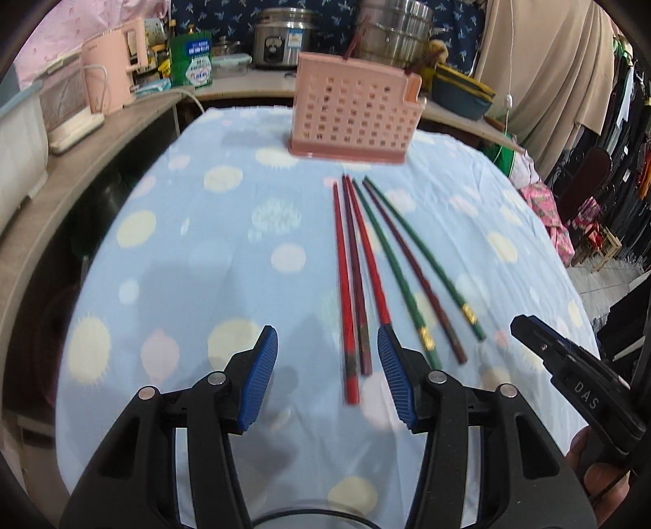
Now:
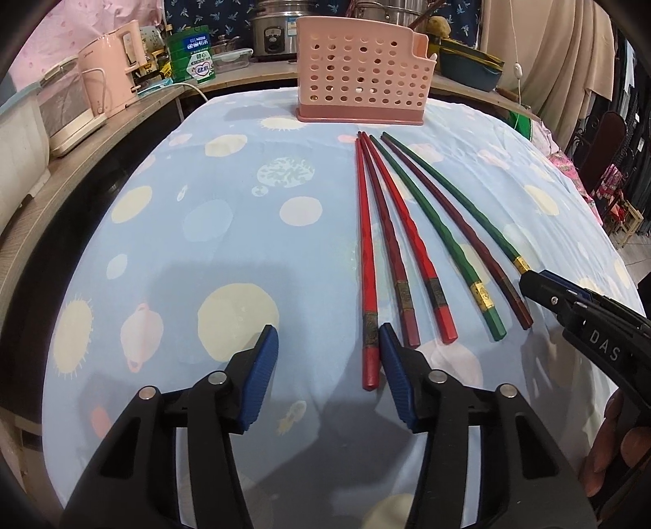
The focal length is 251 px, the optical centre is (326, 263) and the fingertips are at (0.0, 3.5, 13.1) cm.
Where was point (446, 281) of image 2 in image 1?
[399, 326]
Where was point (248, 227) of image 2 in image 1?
[245, 271]
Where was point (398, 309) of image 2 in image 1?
[359, 348]
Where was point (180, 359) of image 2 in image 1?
[190, 376]
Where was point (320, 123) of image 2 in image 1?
[309, 161]
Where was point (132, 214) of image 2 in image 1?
[139, 241]
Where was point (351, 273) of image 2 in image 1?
[326, 317]
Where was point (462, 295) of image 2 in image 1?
[410, 337]
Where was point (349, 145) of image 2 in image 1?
[333, 189]
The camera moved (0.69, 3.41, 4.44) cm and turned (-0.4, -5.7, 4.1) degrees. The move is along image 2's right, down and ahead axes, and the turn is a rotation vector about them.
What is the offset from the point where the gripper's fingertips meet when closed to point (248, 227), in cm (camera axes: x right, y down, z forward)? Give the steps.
In image 1: (245, 271)
Lens distortion: small
Corrected for the turn = (245, 271) rotated by (0.4, 5.7, -4.1) degrees = (272, 274)
Shift in y = 274 - 227 = 47 px
Pixels from centre = 274 - 263 = 11 px
Depth = (focal length * move down - pixels from centre * move ahead) / shift = (251 * 3.41 - 11 * 4.44) / 47 = (855.91 - 48.84) / 47 = 807.07 / 47 = 17.2 cm
Right of the camera ~ -5.6 cm
Down from the camera ~ -2.6 cm
Offset = (right, down, depth) - fingertips = (-5.6, -2.6, 17.2) - (0.0, 3.5, 13.1) = (-5.6, -6.1, 4.1) cm
Would closing now pinch that exact spot? no
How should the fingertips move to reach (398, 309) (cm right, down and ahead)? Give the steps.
In image 1: (359, 348)
Lens distortion: too large to triangulate
Estimated depth ~ 13.3 cm
Right of the camera ~ 4.0 cm
Down from the camera ~ 2.5 cm
Offset = (right, down, depth) - fingertips = (4.0, 2.5, 13.3) - (0.0, 3.5, 13.1) = (4.0, -1.0, 0.2) cm
Would closing now pinch that exact spot? maybe
